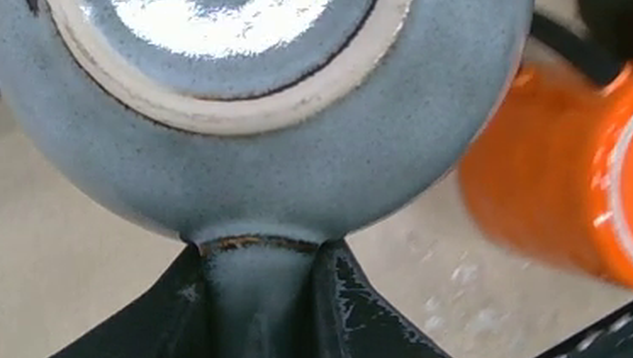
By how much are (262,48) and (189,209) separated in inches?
1.08

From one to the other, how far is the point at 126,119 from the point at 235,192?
0.02m

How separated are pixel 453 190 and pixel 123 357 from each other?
0.25 metres

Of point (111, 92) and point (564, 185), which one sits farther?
point (564, 185)

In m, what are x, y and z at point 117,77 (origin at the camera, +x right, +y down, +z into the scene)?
(-0.027, -0.014, 0.098)

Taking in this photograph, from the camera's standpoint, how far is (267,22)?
98 millimetres

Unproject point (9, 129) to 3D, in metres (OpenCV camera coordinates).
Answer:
(-0.111, -0.018, 0.262)

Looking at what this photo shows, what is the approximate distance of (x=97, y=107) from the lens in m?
0.10

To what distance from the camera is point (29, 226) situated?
268 millimetres

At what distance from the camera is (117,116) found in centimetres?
10.1

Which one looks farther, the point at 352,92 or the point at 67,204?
the point at 67,204

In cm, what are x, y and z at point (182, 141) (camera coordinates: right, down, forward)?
(-1.9, -0.5, 10.2)

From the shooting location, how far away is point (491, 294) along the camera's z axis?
33.1 cm

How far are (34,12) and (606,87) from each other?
0.20 metres

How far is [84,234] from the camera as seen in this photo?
27.4cm

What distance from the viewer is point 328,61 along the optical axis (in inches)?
3.90

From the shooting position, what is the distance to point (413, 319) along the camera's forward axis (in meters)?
0.32

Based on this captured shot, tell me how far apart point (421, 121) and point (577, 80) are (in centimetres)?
17.8

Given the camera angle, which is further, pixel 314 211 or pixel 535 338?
pixel 535 338

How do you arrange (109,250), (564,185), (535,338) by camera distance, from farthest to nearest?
(535,338) > (109,250) > (564,185)

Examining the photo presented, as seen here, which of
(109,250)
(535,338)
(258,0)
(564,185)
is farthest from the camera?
(535,338)

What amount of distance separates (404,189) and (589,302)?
0.877 ft

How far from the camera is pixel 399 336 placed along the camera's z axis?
0.309 feet
